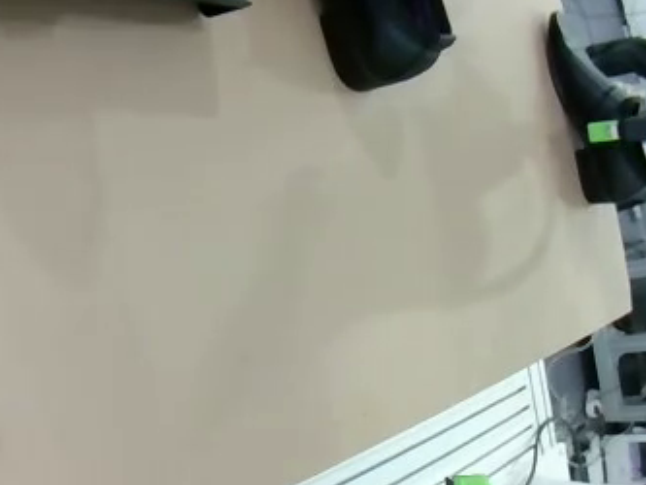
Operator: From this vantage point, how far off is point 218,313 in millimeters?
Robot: Point 218,313 has a depth from the camera of 490 millimetres.
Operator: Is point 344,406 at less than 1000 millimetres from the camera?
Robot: Yes
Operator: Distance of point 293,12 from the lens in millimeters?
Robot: The camera's distance to point 293,12 comes out to 597 millimetres.
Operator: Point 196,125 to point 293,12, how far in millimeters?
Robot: The segment joining point 196,125 and point 293,12 has a length of 162 millimetres.
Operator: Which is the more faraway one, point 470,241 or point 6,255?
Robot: Of point 470,241 and point 6,255, the more remote from the camera is point 470,241.
